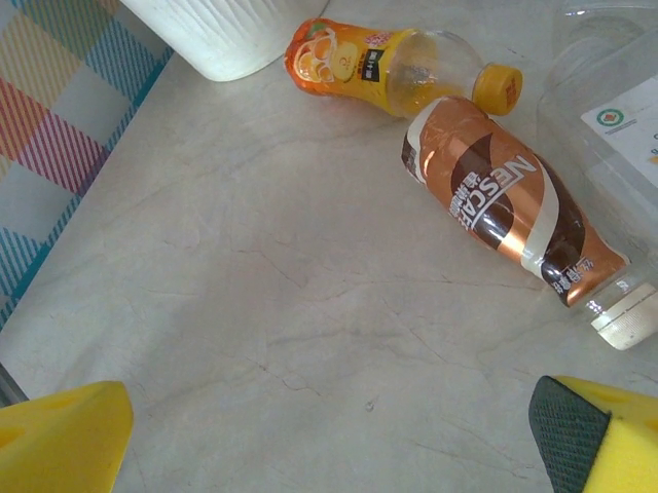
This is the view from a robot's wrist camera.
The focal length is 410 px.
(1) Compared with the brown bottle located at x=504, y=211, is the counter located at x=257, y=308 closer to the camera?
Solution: No.
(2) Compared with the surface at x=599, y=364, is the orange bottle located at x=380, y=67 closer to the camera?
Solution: No.
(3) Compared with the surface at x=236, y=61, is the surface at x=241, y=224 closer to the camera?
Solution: Yes.
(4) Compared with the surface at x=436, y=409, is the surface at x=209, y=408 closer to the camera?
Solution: No.
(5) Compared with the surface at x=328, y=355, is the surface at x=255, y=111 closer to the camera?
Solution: No.
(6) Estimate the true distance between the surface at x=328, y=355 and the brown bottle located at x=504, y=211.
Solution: Approx. 149 mm.
